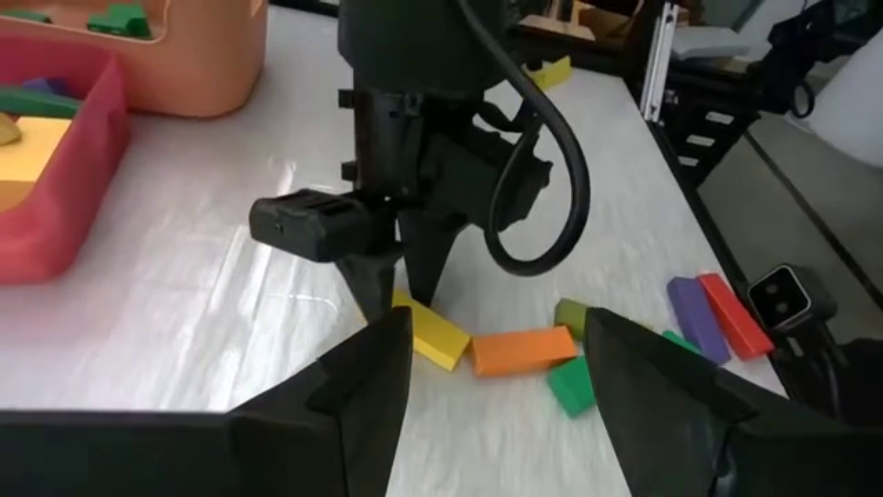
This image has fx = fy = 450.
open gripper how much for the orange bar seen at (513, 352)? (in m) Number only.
0.026

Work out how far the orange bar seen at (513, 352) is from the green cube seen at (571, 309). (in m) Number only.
0.064

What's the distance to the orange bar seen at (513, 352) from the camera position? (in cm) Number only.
29.8

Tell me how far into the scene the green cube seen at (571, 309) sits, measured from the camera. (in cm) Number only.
33.2

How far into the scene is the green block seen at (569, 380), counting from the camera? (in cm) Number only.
29.5

